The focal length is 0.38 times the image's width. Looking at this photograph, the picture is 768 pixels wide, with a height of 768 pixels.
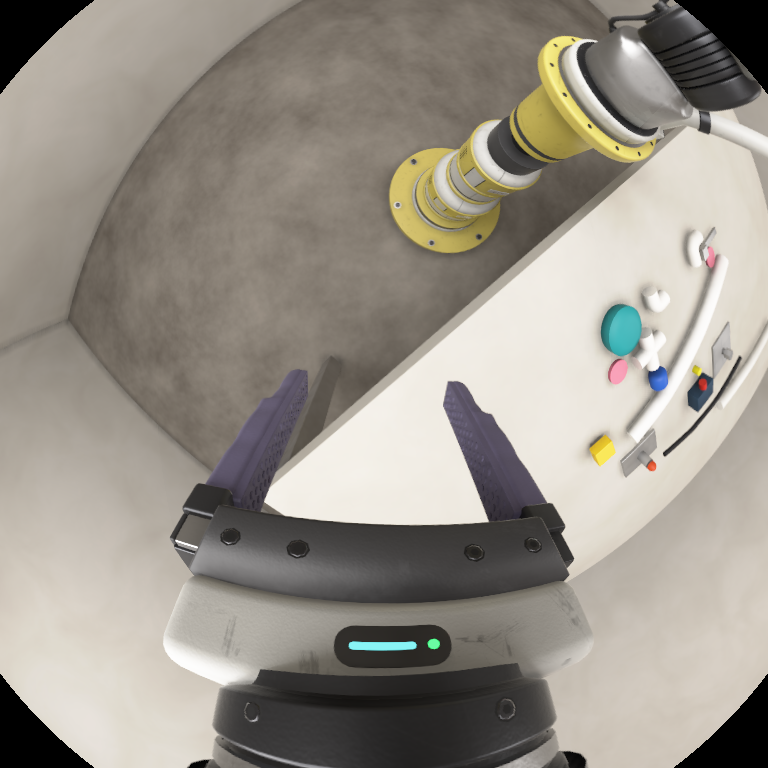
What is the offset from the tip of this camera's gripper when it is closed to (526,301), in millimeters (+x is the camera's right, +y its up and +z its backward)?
(220, 128, -224)

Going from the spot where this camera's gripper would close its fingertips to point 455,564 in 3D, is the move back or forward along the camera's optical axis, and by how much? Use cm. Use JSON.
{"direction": "back", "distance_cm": 11.8}

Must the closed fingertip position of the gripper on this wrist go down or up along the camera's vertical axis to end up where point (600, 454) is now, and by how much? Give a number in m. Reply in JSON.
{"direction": "down", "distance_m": 0.146}

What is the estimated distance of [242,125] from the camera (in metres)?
0.738

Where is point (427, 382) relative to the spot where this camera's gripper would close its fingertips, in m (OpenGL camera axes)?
(0.071, 0.005, -0.276)

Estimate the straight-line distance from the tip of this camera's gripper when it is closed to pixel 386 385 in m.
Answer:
0.288

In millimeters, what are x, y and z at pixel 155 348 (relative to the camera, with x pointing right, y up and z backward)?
(-1136, 176, -1121)

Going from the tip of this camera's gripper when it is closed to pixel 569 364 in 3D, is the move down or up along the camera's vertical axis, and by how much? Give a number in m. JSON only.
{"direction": "up", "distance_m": 0.037}

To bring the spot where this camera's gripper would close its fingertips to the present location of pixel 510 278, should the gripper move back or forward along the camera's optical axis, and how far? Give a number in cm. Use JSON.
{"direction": "forward", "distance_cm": 21.9}

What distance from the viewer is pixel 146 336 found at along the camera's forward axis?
1.092m

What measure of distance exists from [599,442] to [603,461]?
0.047 meters

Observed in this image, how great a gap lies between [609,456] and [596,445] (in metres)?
0.048

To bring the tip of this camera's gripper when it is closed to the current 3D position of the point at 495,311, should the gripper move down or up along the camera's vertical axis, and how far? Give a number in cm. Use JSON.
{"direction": "up", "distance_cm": 11.0}

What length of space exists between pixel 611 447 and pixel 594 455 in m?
0.045

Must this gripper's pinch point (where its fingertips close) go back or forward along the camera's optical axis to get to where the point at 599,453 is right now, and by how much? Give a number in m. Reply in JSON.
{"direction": "forward", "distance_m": 0.311}

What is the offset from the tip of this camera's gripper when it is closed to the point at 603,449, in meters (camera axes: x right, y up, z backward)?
(0.464, -0.135, -0.307)

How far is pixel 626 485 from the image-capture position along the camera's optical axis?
1.966ft

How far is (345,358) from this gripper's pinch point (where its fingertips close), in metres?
1.032

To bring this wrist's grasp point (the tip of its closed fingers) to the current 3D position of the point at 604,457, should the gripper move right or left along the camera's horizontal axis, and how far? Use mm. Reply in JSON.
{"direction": "right", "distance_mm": 480}

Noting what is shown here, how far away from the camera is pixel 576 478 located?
1.836 feet
